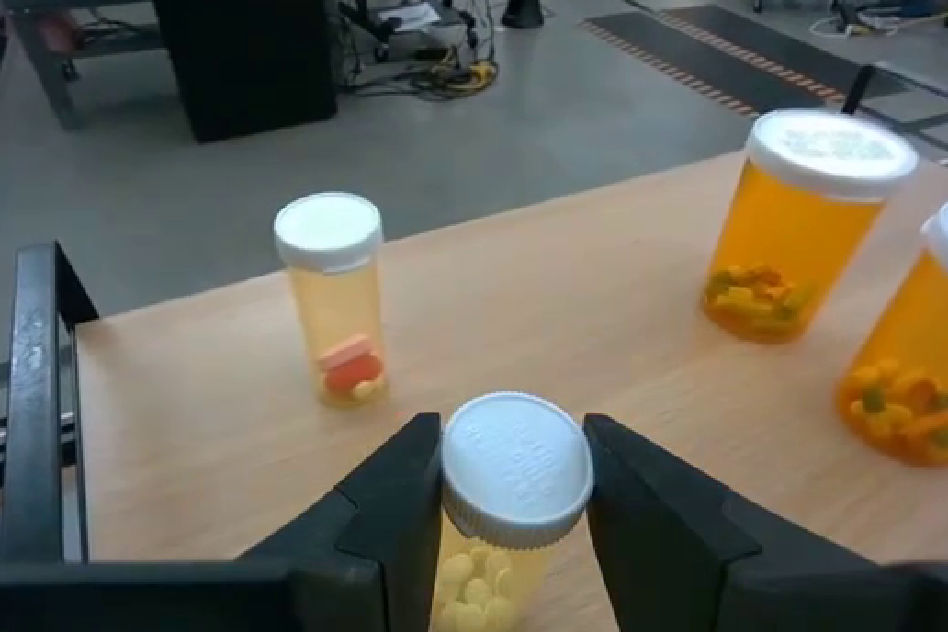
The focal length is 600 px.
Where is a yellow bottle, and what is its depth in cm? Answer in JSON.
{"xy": [827, 166], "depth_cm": 16.3}
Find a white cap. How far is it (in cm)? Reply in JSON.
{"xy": [517, 462], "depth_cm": 9.5}
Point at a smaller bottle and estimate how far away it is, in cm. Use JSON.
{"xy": [329, 237], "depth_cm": 14.4}
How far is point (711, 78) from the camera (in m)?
2.812
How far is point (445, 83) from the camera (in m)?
2.704
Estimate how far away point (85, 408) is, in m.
0.181
